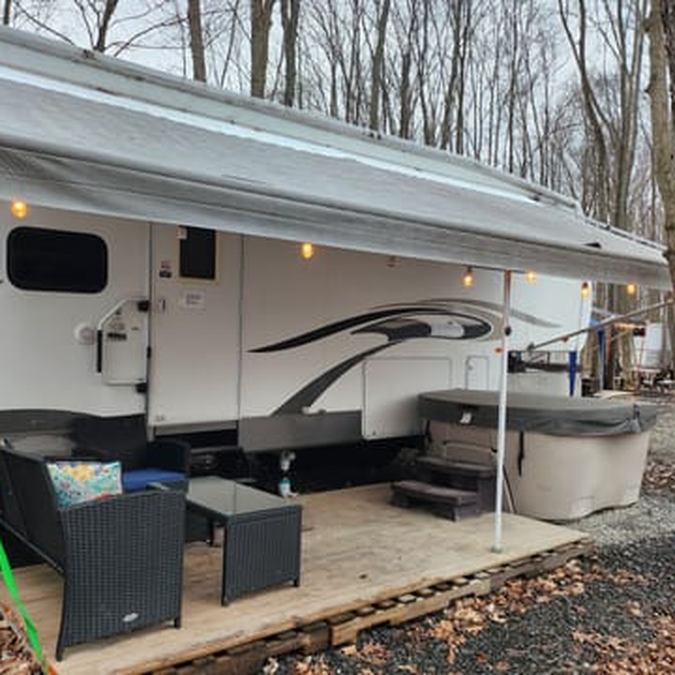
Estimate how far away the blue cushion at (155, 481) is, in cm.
432.0
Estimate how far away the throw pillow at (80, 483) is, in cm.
353.1
